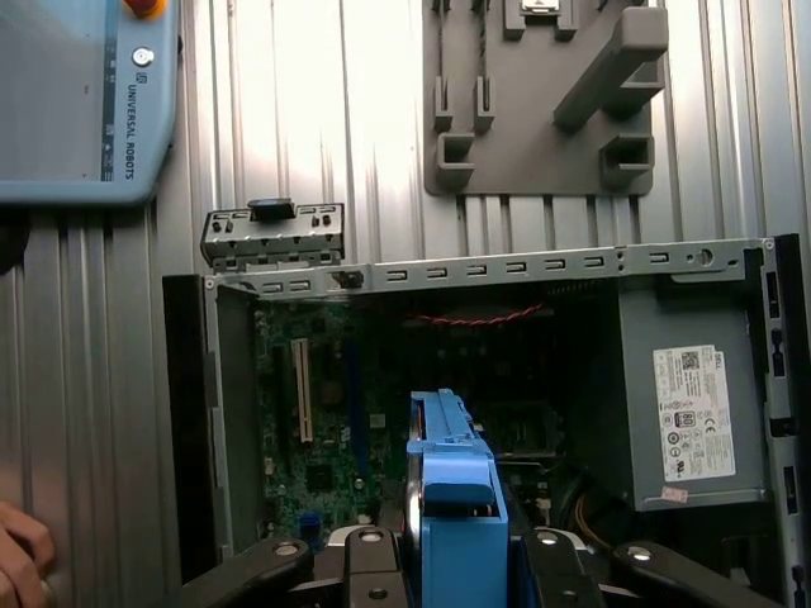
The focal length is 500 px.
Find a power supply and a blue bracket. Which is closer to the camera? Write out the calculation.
Power supply: pixel (689, 405), depth ~ 29.3 cm
Blue bracket: pixel (450, 483), depth ~ 11.8 cm
Depths: 11.8 < 29.3
Answer: blue bracket
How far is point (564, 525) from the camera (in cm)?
41.9
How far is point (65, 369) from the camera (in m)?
0.441
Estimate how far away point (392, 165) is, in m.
0.452
